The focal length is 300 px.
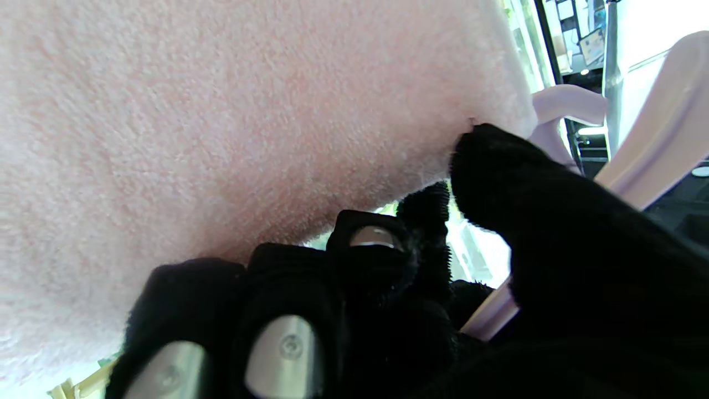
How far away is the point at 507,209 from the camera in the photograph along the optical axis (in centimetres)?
7.0

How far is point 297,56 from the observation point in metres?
0.095

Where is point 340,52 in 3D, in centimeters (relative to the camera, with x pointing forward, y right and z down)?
(9.3, -0.1, -4.5)

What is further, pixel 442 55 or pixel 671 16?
pixel 671 16

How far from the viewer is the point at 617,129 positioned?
4.046 feet

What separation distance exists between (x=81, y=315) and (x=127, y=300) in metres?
0.014

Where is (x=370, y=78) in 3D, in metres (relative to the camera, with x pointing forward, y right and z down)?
(0.095, 0.009, -0.038)

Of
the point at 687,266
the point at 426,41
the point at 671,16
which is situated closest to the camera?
the point at 687,266

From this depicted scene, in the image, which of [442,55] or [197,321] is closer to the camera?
[197,321]

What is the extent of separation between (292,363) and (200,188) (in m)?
0.070

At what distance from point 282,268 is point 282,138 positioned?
50 millimetres

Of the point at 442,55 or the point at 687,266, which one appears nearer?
the point at 687,266

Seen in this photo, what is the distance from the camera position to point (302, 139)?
0.102 meters

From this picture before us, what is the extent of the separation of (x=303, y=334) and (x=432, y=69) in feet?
0.282

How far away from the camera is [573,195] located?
2.43 inches

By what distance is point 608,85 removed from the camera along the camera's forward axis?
3.863ft

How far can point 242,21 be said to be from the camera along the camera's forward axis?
93 millimetres

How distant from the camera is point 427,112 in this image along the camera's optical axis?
99mm

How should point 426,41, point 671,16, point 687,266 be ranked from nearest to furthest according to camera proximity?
point 687,266 < point 426,41 < point 671,16

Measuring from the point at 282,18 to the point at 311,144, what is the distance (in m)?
0.040

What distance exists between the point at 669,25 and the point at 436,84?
1.623 metres

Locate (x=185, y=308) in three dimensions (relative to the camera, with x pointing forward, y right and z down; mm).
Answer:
(62, -32, 22)

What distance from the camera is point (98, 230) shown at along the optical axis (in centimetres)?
9.5
